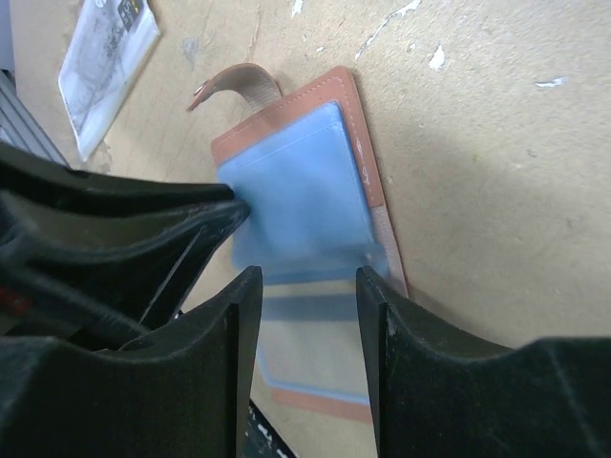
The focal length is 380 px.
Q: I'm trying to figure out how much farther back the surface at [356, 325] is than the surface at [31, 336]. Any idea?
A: 67 millimetres.
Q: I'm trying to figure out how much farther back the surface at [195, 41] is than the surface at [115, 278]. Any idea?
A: 69 millimetres.
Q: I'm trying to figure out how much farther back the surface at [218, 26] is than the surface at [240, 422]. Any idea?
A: 92 millimetres.
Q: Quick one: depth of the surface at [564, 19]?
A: 104 millimetres.
